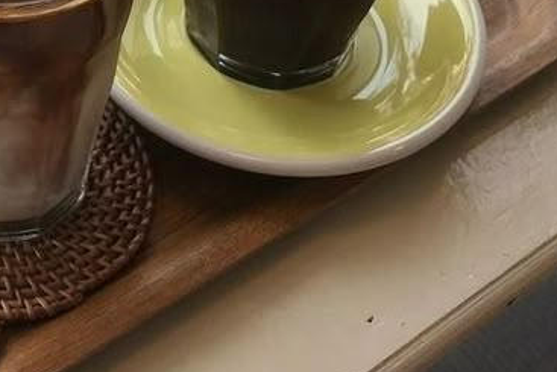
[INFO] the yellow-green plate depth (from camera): 27.1 inches
